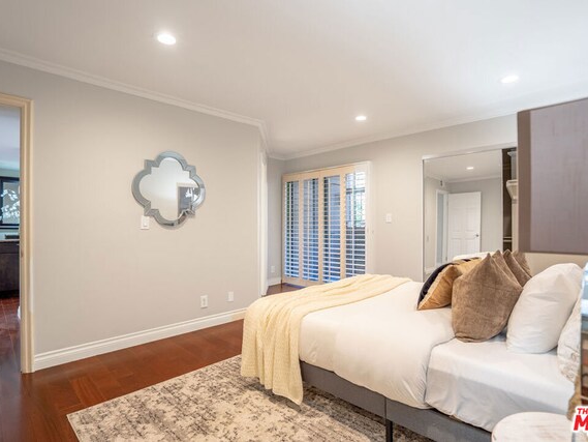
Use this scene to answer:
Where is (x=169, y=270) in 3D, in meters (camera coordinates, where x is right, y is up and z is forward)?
(-1.29, -0.52, 3.33)

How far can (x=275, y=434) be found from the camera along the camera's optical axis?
1.77 meters

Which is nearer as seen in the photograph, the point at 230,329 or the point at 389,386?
the point at 389,386

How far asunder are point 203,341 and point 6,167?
5.61 m

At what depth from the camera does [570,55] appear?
251 centimetres

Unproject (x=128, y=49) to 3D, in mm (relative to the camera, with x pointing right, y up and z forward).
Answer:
(-1234, 1280, 2384)

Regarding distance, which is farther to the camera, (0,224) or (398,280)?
(0,224)

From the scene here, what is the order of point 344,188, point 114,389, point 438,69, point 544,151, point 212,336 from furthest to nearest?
point 344,188, point 212,336, point 438,69, point 114,389, point 544,151

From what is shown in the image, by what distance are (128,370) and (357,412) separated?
1.84 meters

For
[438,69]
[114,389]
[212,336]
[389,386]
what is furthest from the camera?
[212,336]

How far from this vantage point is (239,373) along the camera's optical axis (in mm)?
2520

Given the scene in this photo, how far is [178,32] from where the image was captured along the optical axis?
2.18 meters

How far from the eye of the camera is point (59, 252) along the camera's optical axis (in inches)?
106

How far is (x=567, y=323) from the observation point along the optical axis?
4.49 ft

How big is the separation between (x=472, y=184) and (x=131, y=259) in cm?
392

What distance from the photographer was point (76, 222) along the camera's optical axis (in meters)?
2.78

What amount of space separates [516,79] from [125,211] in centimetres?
381

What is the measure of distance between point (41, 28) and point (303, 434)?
3.02 m

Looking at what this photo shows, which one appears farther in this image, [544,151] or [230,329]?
[230,329]

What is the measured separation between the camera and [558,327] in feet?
4.65

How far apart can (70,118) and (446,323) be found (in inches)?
128

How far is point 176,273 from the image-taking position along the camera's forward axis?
11.1 ft

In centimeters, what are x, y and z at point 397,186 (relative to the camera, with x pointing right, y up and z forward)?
(146, 48, 454)
